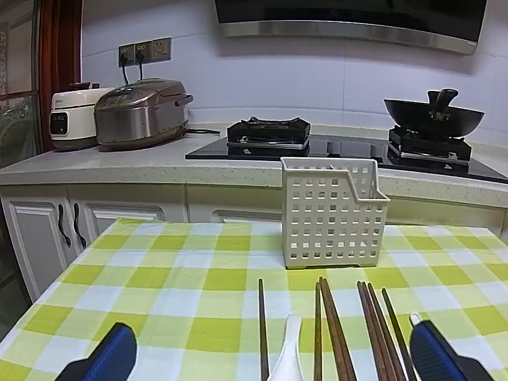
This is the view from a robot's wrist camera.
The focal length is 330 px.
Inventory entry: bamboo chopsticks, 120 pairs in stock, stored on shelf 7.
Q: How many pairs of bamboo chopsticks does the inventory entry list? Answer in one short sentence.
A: The entry lists 120 pairs.
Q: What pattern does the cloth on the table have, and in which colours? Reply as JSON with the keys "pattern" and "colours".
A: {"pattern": "checked", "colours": ["yellow-green", "white"]}
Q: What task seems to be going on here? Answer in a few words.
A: Putting chopsticks and spoons into the basket
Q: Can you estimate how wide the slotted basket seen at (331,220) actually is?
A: Approximately 15.0 centimetres
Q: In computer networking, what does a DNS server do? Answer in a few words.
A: Translates domain names into IP addresses
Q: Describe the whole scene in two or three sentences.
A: This is a kitchen with a covered table in the foreground, holding a pale plastic basket, dark brown chopsticks and white spoons. Behind it is a counter with two rounded cooking appliances on the left and a gas stove with a black wok on the right. Two dark gripper fingers show at the bottom of the photo.
